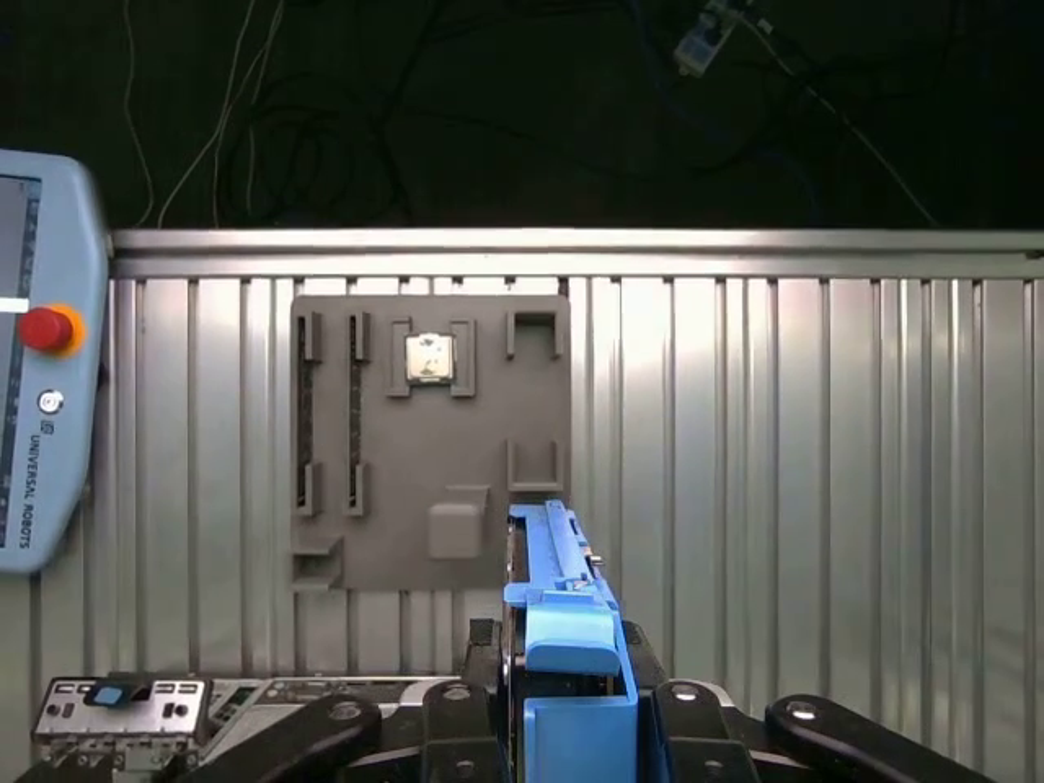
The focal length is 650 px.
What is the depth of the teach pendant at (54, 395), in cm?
45.8
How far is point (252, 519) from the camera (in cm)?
48.6
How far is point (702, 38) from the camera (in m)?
1.325
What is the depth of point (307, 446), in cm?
46.9
